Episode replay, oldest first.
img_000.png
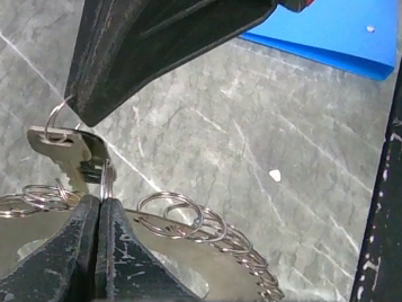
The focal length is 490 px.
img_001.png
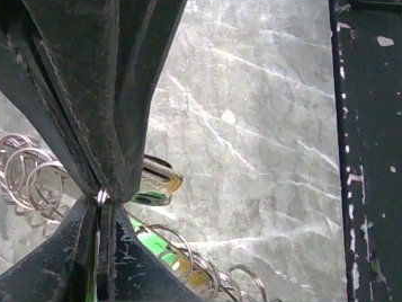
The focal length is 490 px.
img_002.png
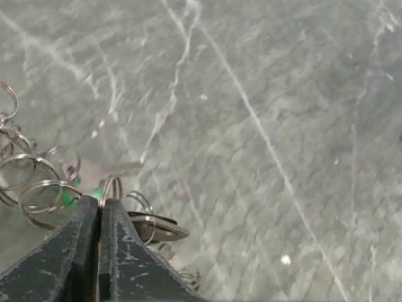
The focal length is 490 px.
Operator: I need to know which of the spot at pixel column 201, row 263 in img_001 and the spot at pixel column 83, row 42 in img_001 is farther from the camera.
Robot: the spot at pixel column 201, row 263 in img_001
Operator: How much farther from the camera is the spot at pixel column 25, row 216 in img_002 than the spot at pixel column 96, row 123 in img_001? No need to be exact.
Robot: 16 centimeters
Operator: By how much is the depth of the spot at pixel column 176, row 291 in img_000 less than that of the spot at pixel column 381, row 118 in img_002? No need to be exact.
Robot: 34 centimeters
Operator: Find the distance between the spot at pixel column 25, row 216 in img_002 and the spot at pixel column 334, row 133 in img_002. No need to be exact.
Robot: approx. 24 centimeters
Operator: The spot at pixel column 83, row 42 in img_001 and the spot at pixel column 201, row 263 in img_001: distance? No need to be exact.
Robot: approx. 23 centimeters
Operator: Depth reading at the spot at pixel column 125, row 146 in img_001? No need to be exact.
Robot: approx. 12 centimeters
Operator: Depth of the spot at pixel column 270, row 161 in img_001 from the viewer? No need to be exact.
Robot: approx. 33 centimeters
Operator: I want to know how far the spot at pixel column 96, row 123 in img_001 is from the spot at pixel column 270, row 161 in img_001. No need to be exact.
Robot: approx. 24 centimeters
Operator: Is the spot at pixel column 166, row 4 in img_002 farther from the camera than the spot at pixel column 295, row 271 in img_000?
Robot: yes
